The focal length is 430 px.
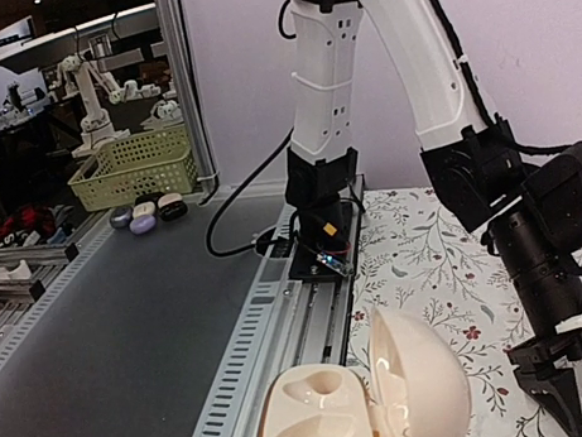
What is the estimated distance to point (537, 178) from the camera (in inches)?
11.19

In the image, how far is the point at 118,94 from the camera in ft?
3.970

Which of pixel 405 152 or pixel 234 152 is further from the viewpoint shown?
pixel 234 152

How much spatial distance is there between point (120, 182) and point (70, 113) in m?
3.374

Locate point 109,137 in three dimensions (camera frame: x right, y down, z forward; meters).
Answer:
(-0.584, -0.265, 1.287)

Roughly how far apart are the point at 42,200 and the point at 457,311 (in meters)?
3.465

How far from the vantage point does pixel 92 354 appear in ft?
1.603

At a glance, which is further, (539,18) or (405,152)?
(405,152)

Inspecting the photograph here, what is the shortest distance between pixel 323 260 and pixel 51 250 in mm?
530

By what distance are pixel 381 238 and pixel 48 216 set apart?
115.6 centimetres

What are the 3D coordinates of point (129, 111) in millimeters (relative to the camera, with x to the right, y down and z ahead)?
(-505, -335, 1257)

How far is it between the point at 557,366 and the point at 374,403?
0.294 meters

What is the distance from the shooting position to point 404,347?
0.251 ft

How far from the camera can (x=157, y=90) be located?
1195 mm

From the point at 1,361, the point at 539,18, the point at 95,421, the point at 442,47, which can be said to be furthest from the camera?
the point at 539,18

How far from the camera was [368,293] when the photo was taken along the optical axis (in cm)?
50.2

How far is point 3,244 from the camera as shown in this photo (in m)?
1.158

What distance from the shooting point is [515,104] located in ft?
2.179

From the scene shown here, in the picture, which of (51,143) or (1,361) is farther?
(51,143)

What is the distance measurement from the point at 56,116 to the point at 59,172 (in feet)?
1.957

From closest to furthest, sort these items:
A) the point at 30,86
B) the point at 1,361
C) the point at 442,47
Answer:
the point at 442,47
the point at 1,361
the point at 30,86

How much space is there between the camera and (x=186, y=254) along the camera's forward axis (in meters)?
0.661

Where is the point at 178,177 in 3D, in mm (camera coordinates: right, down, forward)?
(-226, -83, 845)
